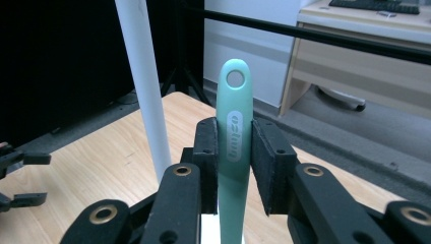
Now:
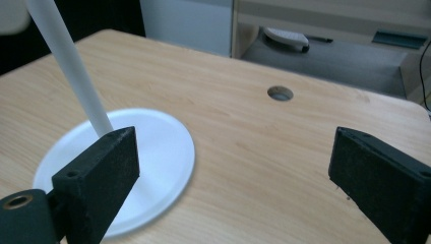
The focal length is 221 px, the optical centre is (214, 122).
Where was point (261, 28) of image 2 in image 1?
[315, 80]
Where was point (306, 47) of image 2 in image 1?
[361, 106]
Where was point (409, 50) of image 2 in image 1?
out of view
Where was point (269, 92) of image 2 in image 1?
hidden
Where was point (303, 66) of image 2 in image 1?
[356, 126]
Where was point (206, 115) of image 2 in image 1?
[258, 208]
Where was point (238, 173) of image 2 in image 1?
out of view
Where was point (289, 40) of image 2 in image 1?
[343, 97]
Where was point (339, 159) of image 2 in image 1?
on the gripper
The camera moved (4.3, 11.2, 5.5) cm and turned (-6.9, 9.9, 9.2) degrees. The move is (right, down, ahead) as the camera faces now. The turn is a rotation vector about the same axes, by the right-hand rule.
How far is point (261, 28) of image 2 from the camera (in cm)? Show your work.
In image 1: (315, 80)
Lens distortion: small
With the camera's turn undone = (315, 80) rotated by (6.9, -9.9, -9.2) degrees = (265, 43)
Shift in y = 43 - 28 = 15 px
Pixels from centre = 43 - 122 = -79 px
Depth = (focal length * move down - pixels from centre * move ahead) / shift = (221 * 11.2 - (-79) * 5.5) / 15 = (2475.2 - (-434.5)) / 15 = 2909.7 / 15 = 194.0 cm
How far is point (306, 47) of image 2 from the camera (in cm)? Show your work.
In image 1: (361, 106)
Lens distortion: small
With the camera's turn undone = (361, 106) rotated by (6.9, -9.9, -9.2) degrees = (308, 63)
Shift in y = 63 - 47 = 16 px
Pixels from centre = 63 - 122 = -59 px
Depth = (focal length * move down - pixels from centre * move ahead) / shift = (221 * 11.2 - (-59) * 5.5) / 16 = (2475.2 - (-324.5)) / 16 = 2799.7 / 16 = 175.0 cm
